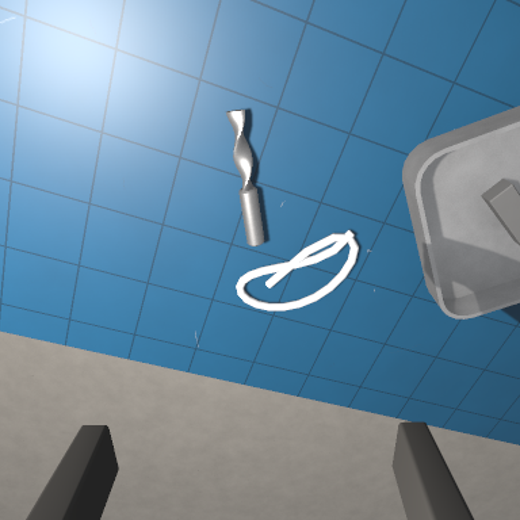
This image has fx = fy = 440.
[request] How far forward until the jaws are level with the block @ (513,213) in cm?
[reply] 21.6 centimeters
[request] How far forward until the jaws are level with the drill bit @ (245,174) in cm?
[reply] 21.1 centimeters
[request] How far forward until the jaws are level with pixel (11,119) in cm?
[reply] 21.2 centimeters
